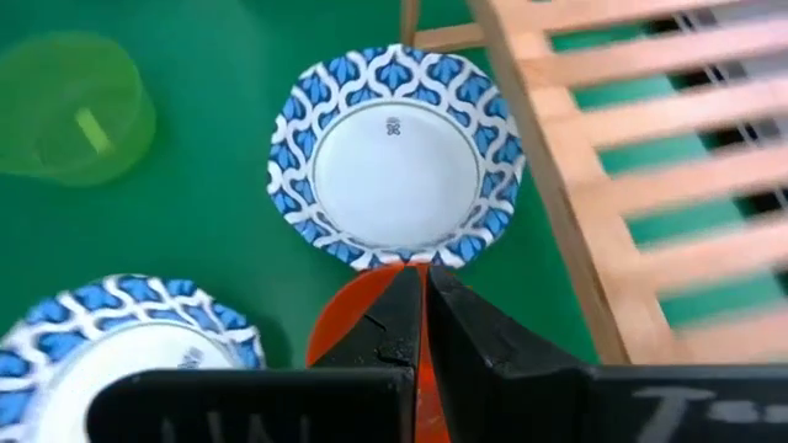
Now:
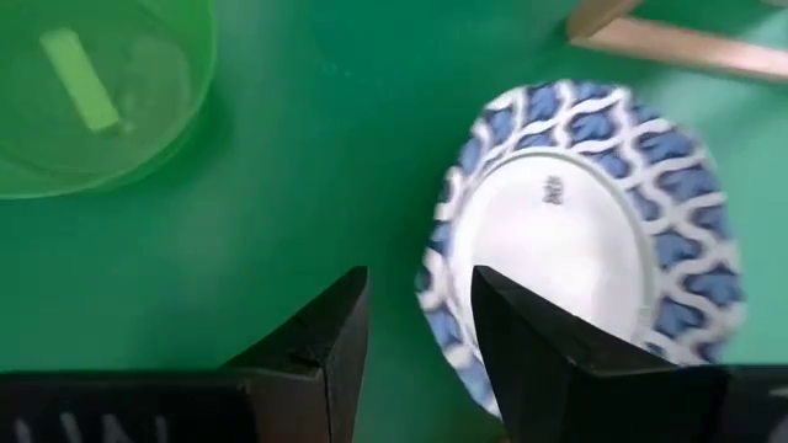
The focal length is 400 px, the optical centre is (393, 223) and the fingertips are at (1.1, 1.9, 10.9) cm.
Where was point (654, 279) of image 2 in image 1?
[480, 165]
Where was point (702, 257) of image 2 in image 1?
[498, 136]
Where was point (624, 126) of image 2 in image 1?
[413, 66]
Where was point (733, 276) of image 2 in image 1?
[516, 138]
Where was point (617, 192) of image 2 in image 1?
[442, 115]
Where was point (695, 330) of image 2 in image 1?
[498, 184]
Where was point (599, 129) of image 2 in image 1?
[401, 75]
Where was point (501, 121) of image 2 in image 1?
[314, 84]
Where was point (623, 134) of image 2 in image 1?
[417, 72]
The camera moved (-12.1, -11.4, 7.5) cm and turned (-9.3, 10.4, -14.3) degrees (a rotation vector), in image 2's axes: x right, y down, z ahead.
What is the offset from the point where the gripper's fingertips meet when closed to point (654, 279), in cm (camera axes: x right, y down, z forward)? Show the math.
Same point in image 1: (480, 165)
Lens distortion: small
Without the rotation = (480, 165) rotated by (9.3, -10.4, 14.3) degrees = (428, 114)
Disparity in x = 428 - 654 = -226 px
Pixels from centre = 428 - 393 = 35 px
Depth = (focal length * move right - pixels from centre * move ahead) / disparity = (400 * (-12.1) - 35 * 7.5) / (-226) = (-4840 - 262.5) / (-226) = -5102.5 / (-226) = 22.6 cm
Right of the camera ≈ 14.9 cm
Down from the camera ≈ 3.2 cm
From the fingertips = (right, down, depth) - fingertips = (14.9, 3.2, 22.6) - (1.1, 1.9, 10.9) = (13.8, 1.3, 11.7) cm
Would the fingertips close on that exact spot? no
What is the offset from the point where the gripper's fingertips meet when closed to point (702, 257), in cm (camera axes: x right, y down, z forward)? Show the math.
Same point in image 1: (498, 136)
Lens distortion: small
Without the rotation = (498, 136) rotated by (9.3, -10.4, 14.3) degrees = (453, 90)
Disparity in x = 453 - 702 = -249 px
Pixels from centre = 453 - 393 = 60 px
Depth = (focal length * move right - pixels from centre * move ahead) / disparity = (400 * (-12.1) - 60 * 7.5) / (-249) = (-4840 - 450) / (-249) = -5290 / (-249) = 21.2 cm
Right of the camera ≈ 16.6 cm
Down from the camera ≈ 1.9 cm
From the fingertips = (right, down, depth) - fingertips = (16.6, 1.9, 21.2) - (1.1, 1.9, 10.9) = (15.5, 0.0, 10.3) cm
Would the fingertips close on that exact spot? no
